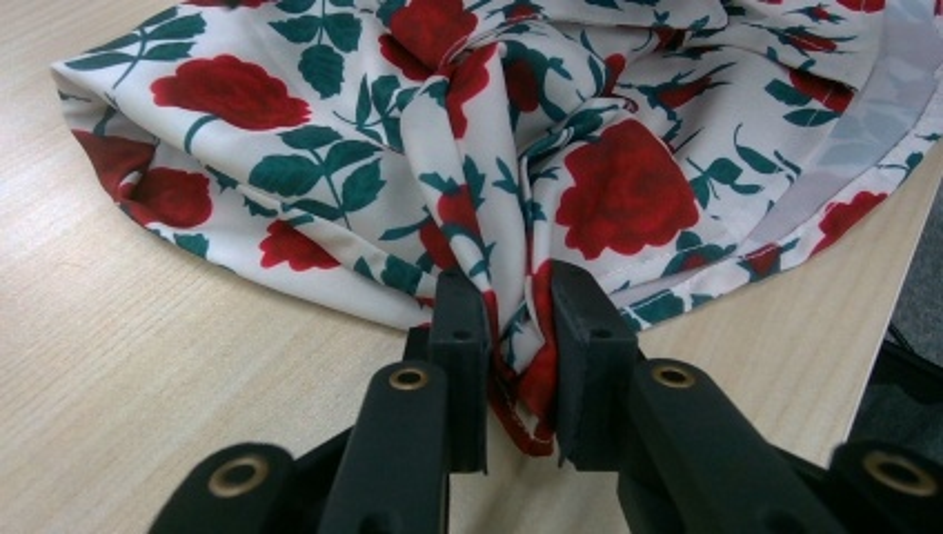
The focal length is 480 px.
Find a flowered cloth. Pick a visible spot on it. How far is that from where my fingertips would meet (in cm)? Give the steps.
Where the fingertips would meet: at (512, 299), depth ≈ 11.4 cm
Flowered cloth: at (359, 145), depth ≈ 11.1 cm
Ahead = object depth − fingertip depth = 11.1 − 11.4 = -0.3 cm
Right of the fingertips ≈ -3.5 cm
Down from the fingertips ≈ -3.6 cm
Straight-line distance = √(ahead² + right² + down²) = √((-0.3)² + (-3.5)² + (-3.6)²) = 5.0 cm
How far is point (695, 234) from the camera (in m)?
0.116
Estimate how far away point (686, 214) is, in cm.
11.7
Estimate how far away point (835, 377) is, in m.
0.107
